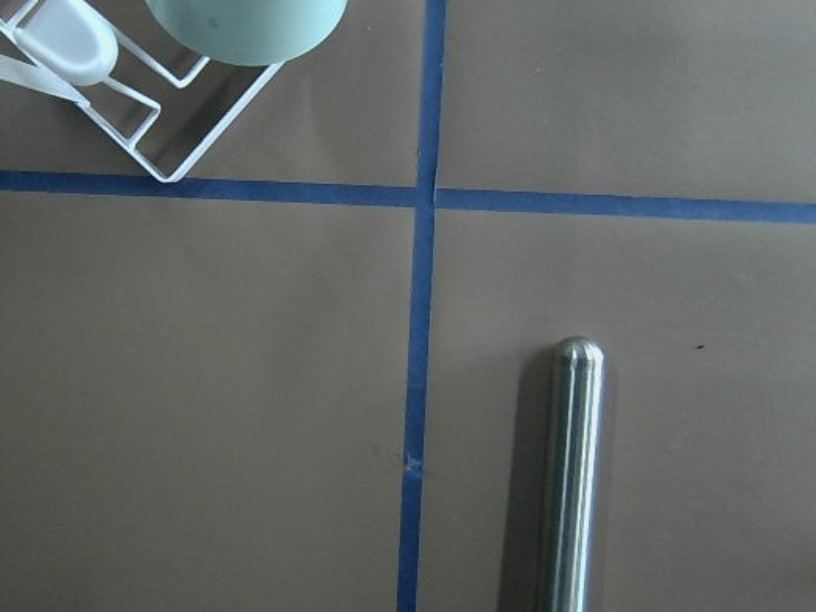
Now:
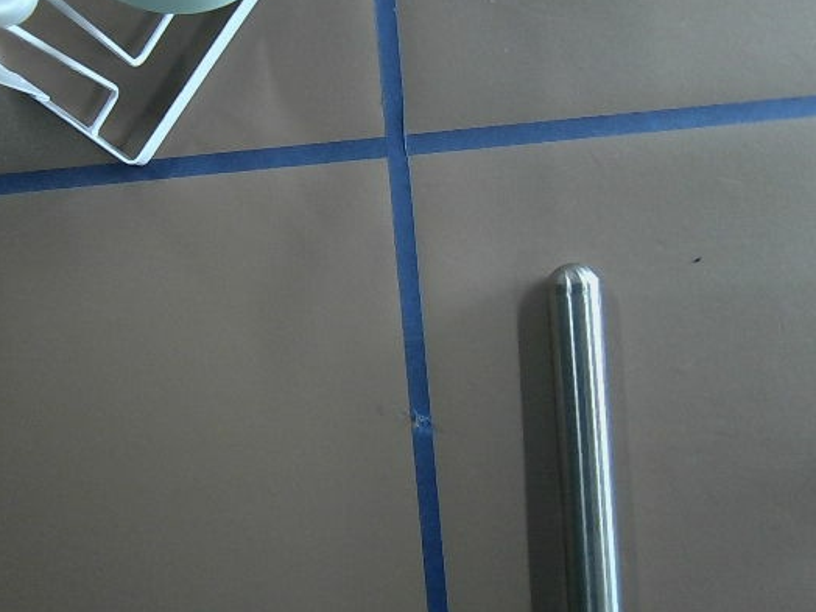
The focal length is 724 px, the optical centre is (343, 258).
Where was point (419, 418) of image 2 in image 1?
[411, 461]
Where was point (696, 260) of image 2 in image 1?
[699, 348]
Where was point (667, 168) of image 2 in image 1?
[684, 256]
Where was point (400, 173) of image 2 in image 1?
[425, 225]
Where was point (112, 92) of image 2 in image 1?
[154, 110]
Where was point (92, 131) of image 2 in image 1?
[129, 145]
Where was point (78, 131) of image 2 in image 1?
[116, 143]
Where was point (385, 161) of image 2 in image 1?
[412, 210]
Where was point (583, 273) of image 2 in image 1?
[589, 348]
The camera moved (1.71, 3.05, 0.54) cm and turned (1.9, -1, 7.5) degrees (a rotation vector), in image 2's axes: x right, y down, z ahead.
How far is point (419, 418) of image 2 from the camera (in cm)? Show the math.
Match in image 1: (411, 461)
Lens distortion: small
With the camera's turn undone = (411, 461) rotated by (-1.9, 1, -7.5) degrees = (452, 476)
Shift in y = 476 − 418 = 58 px
Pixels from centre = 476 − 258 = 218 px
Depth = (focal length × move down − pixels from centre × move ahead) / shift = (724 × 3.05 − 218 × 0.54) / 58 = (2208.2 − 117.72) / 58 = 2090.48 / 58 = 36.0 cm
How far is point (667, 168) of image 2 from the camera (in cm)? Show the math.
Match in image 1: (684, 256)
Lens distortion: small
With the camera's turn undone = (684, 256) rotated by (-1.9, 1, -7.5) degrees = (698, 234)
Shift in y = 234 − 168 = 66 px
Pixels from centre = 234 − 258 = -24 px
Depth = (focal length × move down − pixels from centre × move ahead) / shift = (724 × 3.05 − (-24) × 0.54) / 66 = (2208.2 − (-12.96)) / 66 = 2221.16 / 66 = 33.7 cm
